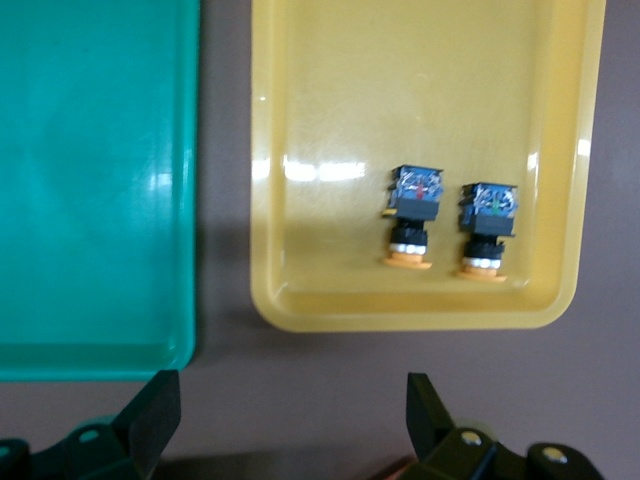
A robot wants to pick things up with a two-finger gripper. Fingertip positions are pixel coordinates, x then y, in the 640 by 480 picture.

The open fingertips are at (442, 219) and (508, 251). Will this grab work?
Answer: Yes

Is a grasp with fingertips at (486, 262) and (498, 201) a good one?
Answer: No

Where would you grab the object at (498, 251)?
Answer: [[474, 283], [497, 178]]

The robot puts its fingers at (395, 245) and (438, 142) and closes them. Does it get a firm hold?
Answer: No

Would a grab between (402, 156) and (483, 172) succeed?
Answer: No

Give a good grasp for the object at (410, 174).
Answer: [[369, 210], [437, 221]]

